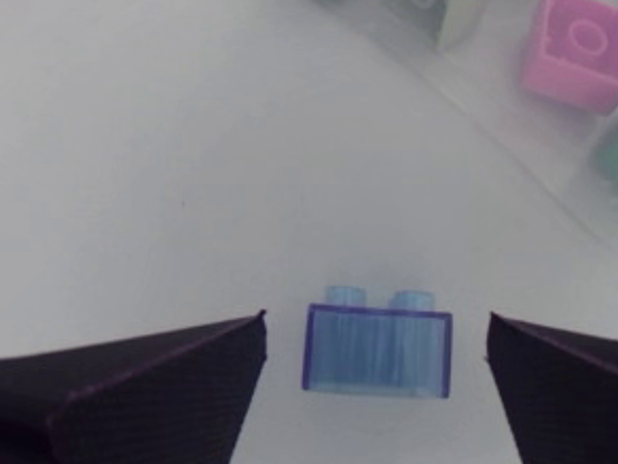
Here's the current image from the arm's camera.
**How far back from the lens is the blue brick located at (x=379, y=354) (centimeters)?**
Roughly 10.0cm.

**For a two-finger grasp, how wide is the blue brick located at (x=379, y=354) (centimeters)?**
About 1.9cm across.

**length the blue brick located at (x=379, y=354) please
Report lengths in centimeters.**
3.2cm.

